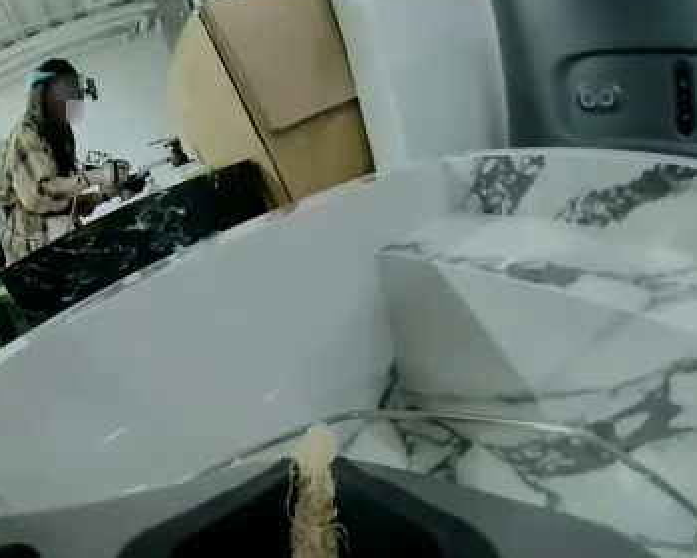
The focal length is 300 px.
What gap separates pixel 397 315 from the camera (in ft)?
0.636

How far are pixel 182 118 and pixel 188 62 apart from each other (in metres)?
0.243

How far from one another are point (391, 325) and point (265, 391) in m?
0.095

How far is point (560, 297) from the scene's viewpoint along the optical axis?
108 millimetres

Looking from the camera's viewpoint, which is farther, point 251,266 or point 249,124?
point 249,124

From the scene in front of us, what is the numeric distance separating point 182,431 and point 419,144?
0.580 meters

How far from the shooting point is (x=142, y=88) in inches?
87.98

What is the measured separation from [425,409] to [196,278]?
18.7 centimetres

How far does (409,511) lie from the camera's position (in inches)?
2.53

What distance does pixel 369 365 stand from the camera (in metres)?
0.203

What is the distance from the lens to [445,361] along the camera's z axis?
0.580 feet

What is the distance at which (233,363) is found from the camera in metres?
0.136

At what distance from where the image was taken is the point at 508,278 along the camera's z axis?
0.125 m

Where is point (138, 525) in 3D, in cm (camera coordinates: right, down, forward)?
(-4.8, 5.6, 4.6)

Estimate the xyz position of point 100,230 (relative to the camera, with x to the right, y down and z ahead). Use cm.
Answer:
(-41.2, -9.3, 41.0)

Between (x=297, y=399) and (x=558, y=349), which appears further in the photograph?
(x=297, y=399)

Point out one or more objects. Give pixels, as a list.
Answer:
- glass pot lid (546, 475)
- marble sink (632, 315)

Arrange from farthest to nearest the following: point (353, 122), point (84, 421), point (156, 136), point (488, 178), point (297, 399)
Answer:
point (156, 136) > point (353, 122) > point (488, 178) > point (297, 399) > point (84, 421)
